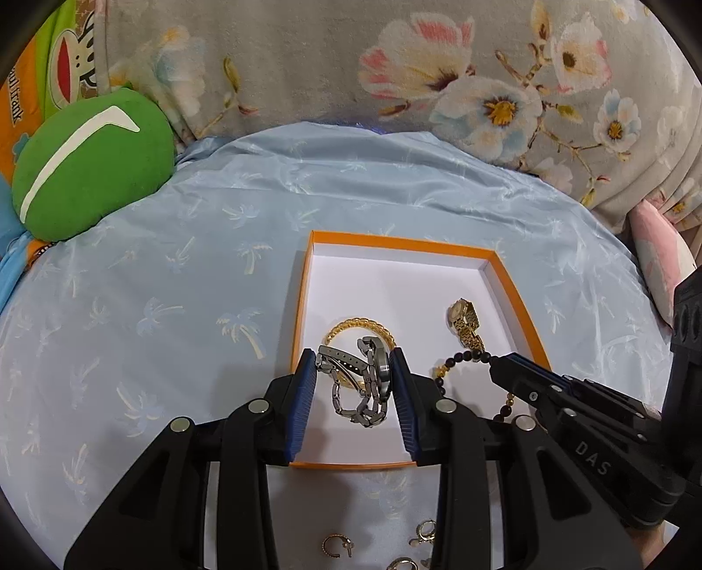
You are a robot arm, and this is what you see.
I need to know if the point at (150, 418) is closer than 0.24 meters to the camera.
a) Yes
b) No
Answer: a) Yes
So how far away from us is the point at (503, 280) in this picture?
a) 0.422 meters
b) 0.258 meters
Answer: b) 0.258 meters
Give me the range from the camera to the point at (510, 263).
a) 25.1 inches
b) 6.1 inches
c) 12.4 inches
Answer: c) 12.4 inches
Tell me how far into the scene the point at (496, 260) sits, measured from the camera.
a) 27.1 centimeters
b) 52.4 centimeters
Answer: a) 27.1 centimeters
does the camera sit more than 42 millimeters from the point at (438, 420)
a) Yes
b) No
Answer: a) Yes
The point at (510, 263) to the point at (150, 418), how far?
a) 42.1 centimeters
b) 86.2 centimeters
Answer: a) 42.1 centimeters
